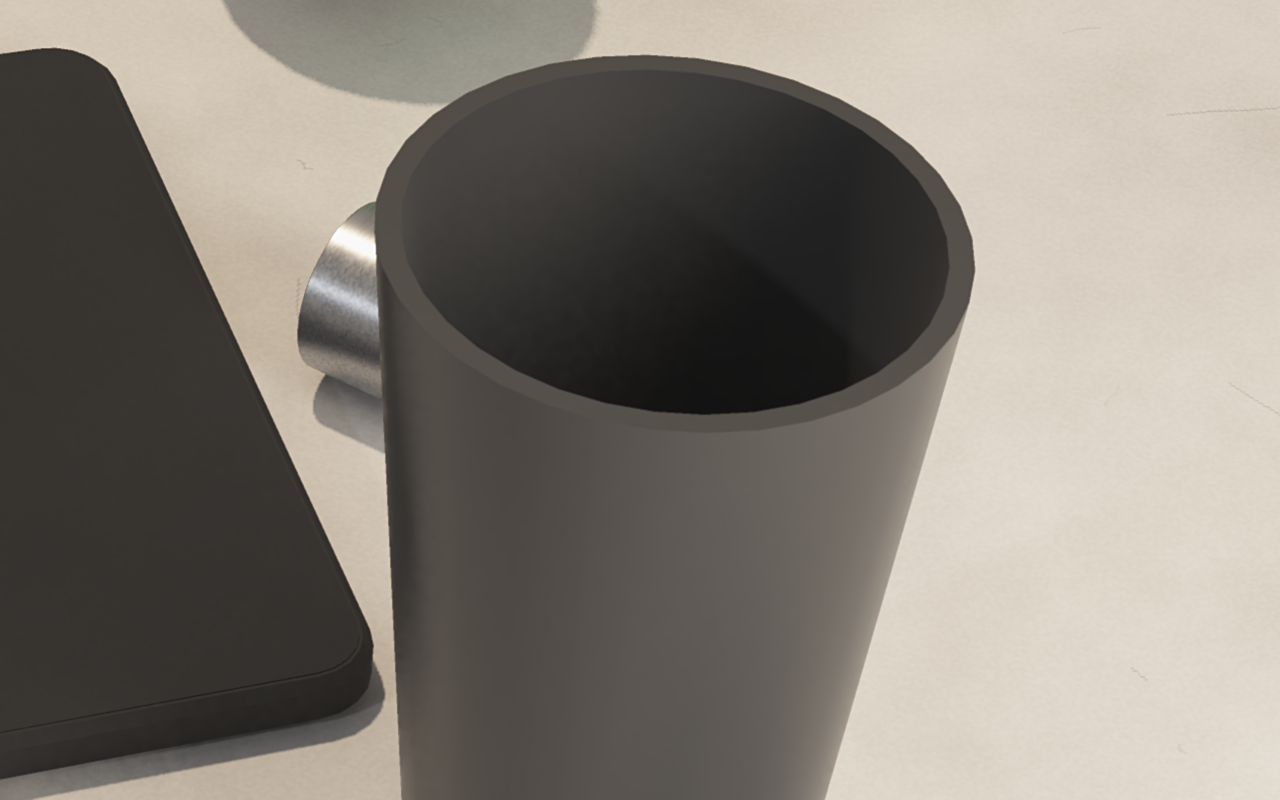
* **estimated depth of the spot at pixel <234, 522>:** 0.680 m
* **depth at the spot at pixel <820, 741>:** 0.594 m
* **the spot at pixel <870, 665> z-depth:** 0.681 m
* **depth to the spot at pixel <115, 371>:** 0.702 m
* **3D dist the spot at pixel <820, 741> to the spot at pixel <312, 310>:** 0.138 m
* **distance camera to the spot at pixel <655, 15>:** 0.792 m
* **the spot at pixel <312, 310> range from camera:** 0.701 m
